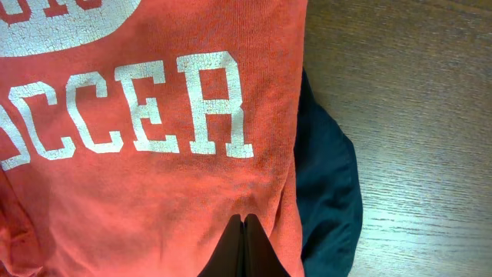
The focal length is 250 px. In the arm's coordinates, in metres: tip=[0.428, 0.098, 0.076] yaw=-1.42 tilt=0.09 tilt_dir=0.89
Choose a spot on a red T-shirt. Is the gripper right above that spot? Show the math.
Red T-shirt: pixel (151, 84)
Spot straight below the gripper: (250, 169)
Error right in the image ≈ -0.054 m
Error up in the image ≈ 0.043 m
Image right, in the arm's axes = (cos(yaw), sin(yaw)) = (cos(-1.42), sin(-1.42)) = (0.150, -0.989)
Image up, in the arm's axes = (-sin(yaw), cos(yaw)) = (0.989, 0.150)
Move = error right × image right + error up × image up = -0.054 × (0.150, -0.989) + 0.043 × (0.989, 0.150) = (0.034, 0.060) m
Goal = tip + move = (0.428, 0.098) + (0.034, 0.060) = (0.462, 0.158) m
Distance to move = √(0.034² + 0.060²) = 0.069 m
Lined up (within 0.02 m)? 0.069 ≥ 0.02, so no
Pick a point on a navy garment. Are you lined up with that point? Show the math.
Navy garment: pixel (328, 188)
Spot straight below the gripper: (250, 169)
Error right in the image ≈ 0.052 m
Error up in the image ≈ -0.028 m
Image right, in the arm's axes = (cos(yaw), sin(yaw)) = (cos(-1.42), sin(-1.42)) = (0.150, -0.989)
Image up, in the arm's axes = (-sin(yaw), cos(yaw)) = (0.989, 0.150)
Move = error right × image right + error up × image up = 0.052 × (0.150, -0.989) + (-0.028) × (0.989, 0.150) = (-0.020, -0.056) m
Goal = tip + move = (0.428, 0.098) + (-0.020, -0.056) = (0.408, 0.042) m
Distance to move = √((-0.020)² + (-0.056)²) = 0.059 m
Lined up (within 0.02 m)? 0.059 ≥ 0.02, so no
